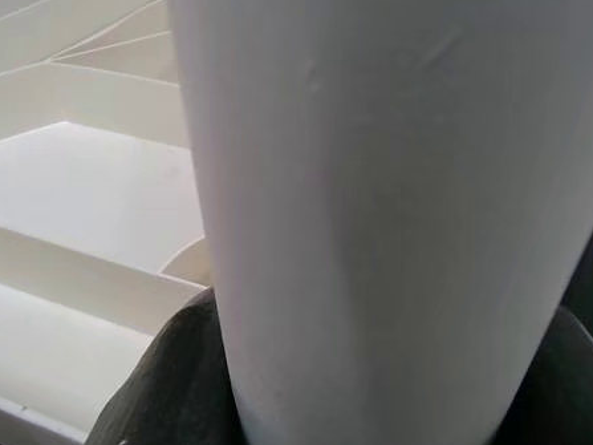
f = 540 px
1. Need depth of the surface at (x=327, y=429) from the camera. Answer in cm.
5.6
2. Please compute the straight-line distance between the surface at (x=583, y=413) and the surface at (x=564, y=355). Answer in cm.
0.7
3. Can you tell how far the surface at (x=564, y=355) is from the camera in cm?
6.2
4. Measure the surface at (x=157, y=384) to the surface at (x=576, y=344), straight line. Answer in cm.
5.0
